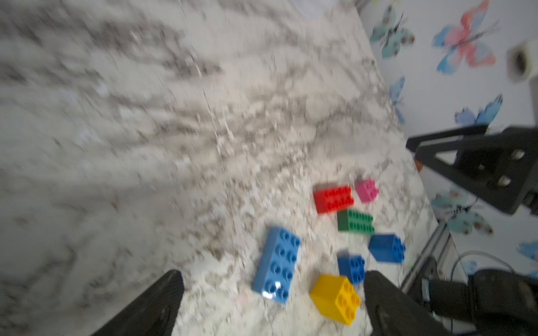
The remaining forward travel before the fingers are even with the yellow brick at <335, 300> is 61 mm.
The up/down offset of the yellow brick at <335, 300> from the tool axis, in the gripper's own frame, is 122 mm down.
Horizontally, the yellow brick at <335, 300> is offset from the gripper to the right.
